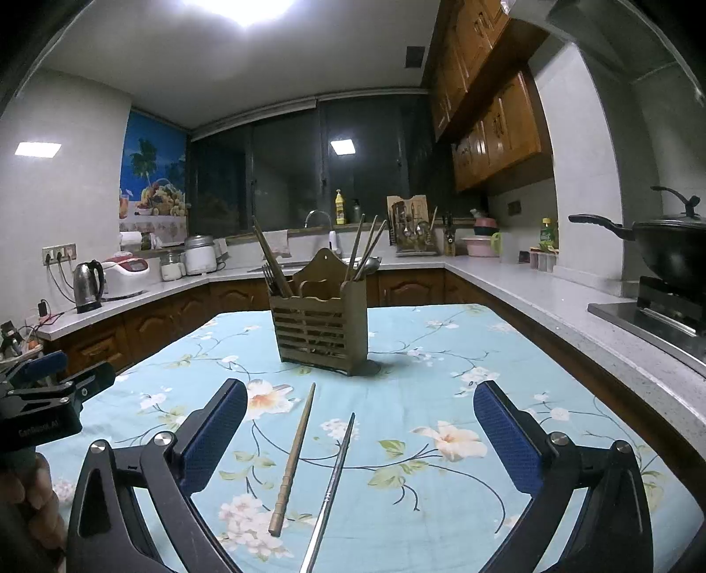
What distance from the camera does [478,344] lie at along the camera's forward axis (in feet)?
1.493

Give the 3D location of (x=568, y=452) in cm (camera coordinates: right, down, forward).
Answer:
(6.2, 4.4, 5.3)

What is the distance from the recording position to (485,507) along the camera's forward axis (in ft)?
0.485

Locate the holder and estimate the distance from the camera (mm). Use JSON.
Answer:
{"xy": [318, 329], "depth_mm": 403}

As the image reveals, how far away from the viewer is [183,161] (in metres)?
1.954

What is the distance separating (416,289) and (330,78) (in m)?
1.791

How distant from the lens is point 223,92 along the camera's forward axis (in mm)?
1502

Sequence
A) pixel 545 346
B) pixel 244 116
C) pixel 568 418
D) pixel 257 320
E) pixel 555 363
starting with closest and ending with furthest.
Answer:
pixel 568 418, pixel 555 363, pixel 545 346, pixel 257 320, pixel 244 116

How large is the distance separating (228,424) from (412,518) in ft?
0.528

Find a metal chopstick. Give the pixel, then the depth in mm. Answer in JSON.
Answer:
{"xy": [333, 485], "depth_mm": 194}

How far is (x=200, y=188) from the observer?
6.959 feet

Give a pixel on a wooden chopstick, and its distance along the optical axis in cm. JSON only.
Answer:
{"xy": [295, 459], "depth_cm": 22.7}

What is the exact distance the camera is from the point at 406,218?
171.3 cm

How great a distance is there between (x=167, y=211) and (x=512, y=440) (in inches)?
102.91

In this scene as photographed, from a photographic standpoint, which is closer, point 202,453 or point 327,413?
point 202,453

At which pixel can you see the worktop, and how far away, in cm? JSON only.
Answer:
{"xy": [441, 353], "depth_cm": 44.0}

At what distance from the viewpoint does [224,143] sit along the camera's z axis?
2.024m

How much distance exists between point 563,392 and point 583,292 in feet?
1.502

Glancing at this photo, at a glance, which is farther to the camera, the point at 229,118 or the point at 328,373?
the point at 229,118

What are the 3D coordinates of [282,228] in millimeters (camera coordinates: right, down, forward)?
(-635, -615, 2139)

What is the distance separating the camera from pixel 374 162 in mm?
1968
